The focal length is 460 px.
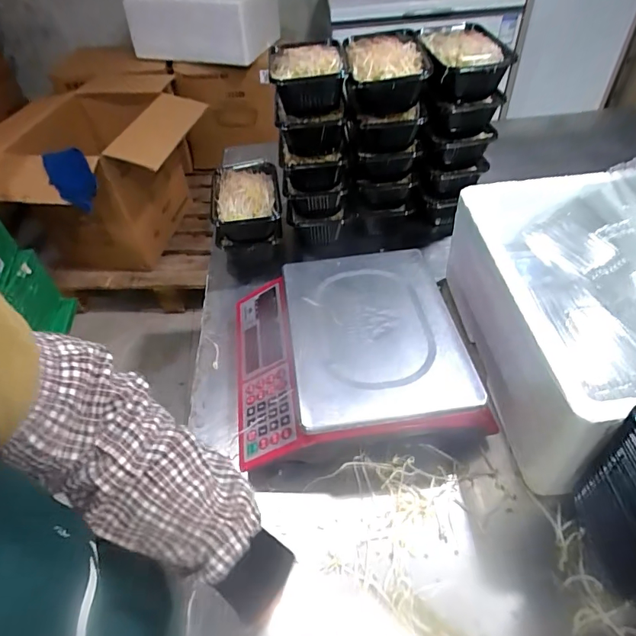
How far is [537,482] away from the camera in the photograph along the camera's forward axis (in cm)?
53.8

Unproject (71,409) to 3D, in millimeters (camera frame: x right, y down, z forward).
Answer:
(-168, 62, 311)

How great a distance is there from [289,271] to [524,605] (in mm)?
510

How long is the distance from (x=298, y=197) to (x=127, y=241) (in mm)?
1173

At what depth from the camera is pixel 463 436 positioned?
0.599m

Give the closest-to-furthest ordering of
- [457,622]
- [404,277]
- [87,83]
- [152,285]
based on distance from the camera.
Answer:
[457,622]
[404,277]
[152,285]
[87,83]

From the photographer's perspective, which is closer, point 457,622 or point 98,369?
point 98,369

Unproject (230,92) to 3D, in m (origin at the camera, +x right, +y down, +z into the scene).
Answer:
(-0.401, -1.035, 2.092)

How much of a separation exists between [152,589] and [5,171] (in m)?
1.628

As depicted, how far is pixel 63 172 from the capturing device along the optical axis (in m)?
1.489

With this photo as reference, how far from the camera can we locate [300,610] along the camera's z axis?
1.564 feet

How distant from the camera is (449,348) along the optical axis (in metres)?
0.579

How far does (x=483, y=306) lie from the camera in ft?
2.159

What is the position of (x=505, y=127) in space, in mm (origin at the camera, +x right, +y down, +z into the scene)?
(537, -546, 1306)

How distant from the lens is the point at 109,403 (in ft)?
1.103

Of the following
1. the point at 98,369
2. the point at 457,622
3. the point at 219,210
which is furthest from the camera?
the point at 219,210

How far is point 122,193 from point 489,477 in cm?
156.9

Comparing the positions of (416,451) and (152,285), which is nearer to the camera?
(416,451)

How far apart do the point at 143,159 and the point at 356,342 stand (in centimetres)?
150.2

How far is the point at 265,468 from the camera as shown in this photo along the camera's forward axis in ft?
1.934

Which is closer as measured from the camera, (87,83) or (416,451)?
(416,451)

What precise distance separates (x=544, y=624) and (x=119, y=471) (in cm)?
44.8

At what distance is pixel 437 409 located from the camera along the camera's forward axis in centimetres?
53.2
